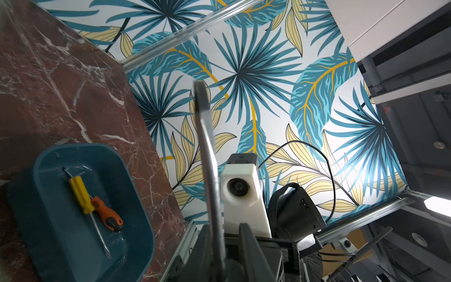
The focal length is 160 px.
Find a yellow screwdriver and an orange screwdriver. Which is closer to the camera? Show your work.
Yellow screwdriver: pixel (77, 185), depth ≈ 28.7 cm
Orange screwdriver: pixel (111, 220), depth ≈ 32.0 cm
Comparison: 28.7 < 32.0
Answer: yellow screwdriver
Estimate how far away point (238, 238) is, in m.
0.077
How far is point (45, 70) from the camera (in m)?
0.338
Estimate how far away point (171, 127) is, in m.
0.735
